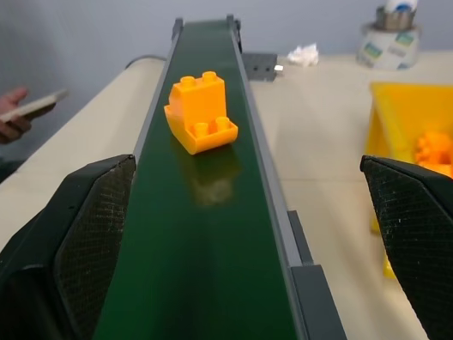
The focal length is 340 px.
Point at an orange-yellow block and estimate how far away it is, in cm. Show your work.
Position in the image: (197, 119)
Edges: (188, 76), (209, 148)
Span in pixels = √((209 − 188)² + (148 − 76)²) = 75 px
Physical span ≈ 5.0 cm
Distance = focal length × physical span ÷ span in pixels = 340 × 5.0 ÷ 75 = 22.7 cm
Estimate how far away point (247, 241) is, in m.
0.16
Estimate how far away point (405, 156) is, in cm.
20.5
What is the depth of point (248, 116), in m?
0.27
